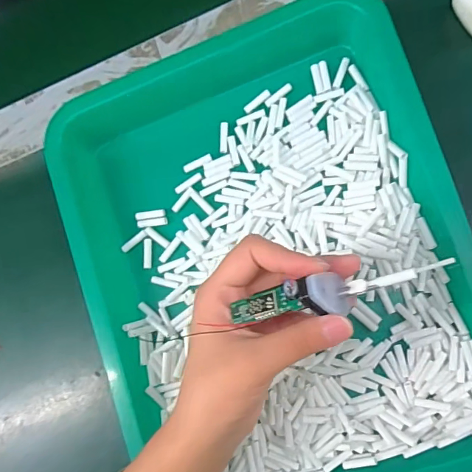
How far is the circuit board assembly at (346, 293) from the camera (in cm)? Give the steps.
Edges: (231, 320), (454, 259)
Actual size: about 10.8 cm
Apparent size = sqrt((454 - 231)^2 + (320 - 259)^2) = 231 px
Focal length: about 410 px
Distance from the camera = focal length * actual size / apparent size = 410 * 10.8 / 231 = 19.2 cm
